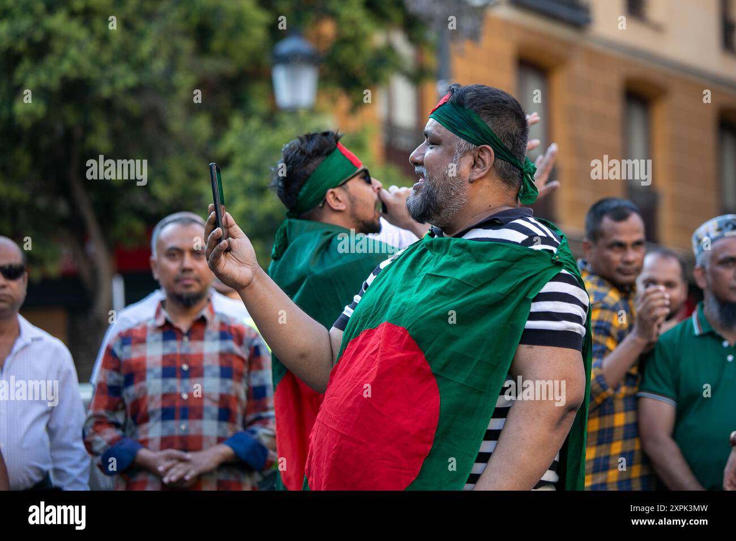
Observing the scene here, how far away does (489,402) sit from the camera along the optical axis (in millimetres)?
2930

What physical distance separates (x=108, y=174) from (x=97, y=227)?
0.84m

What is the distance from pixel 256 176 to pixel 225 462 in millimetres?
7171

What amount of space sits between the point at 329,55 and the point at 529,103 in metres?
5.81

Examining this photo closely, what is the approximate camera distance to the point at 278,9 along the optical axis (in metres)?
14.2

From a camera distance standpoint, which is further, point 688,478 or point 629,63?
point 629,63

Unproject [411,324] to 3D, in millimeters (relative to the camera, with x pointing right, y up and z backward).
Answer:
(121, -151, -2990)

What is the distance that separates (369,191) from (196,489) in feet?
5.72

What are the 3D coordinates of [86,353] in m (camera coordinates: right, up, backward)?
(-3.73, -1.11, -14.19)

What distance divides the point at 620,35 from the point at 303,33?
8.49 m

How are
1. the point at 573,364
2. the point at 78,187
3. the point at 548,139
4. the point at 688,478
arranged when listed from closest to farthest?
the point at 573,364, the point at 688,478, the point at 78,187, the point at 548,139

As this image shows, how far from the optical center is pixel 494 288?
2.96 meters

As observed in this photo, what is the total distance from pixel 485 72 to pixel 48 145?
316 inches

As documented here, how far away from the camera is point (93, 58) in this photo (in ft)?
39.3

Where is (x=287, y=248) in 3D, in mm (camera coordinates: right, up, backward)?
(-309, 84, -4117)

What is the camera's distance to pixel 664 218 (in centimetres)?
2120

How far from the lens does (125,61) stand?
12.2 m

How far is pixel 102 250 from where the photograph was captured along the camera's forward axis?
42.9 feet

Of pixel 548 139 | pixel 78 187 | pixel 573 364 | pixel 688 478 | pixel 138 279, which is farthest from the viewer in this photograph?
pixel 548 139

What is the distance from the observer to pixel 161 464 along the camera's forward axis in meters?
4.98

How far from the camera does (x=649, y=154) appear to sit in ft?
70.5

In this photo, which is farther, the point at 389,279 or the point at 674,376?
the point at 674,376

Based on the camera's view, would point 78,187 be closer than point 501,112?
No
